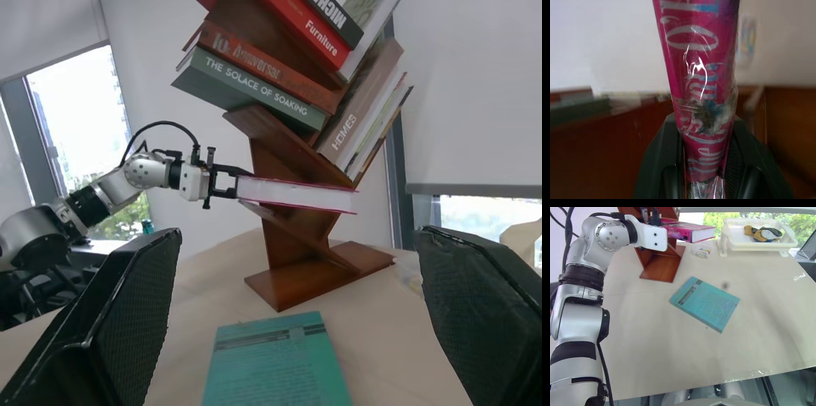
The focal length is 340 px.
Is the spot at (x=360, y=270) or the pink book @ (x=296, y=192) the nearer one?
A) the spot at (x=360, y=270)
B) the pink book @ (x=296, y=192)
B) the pink book @ (x=296, y=192)
If I'm looking through this camera, how far away is the spot at (x=211, y=18)?
A) 0.227 m
B) 0.444 m
C) 0.868 m
B) 0.444 m
How far is the spot at (x=286, y=136) from me, looking through this camera?
A) 0.202 m
B) 0.484 m
C) 0.313 m
B) 0.484 m
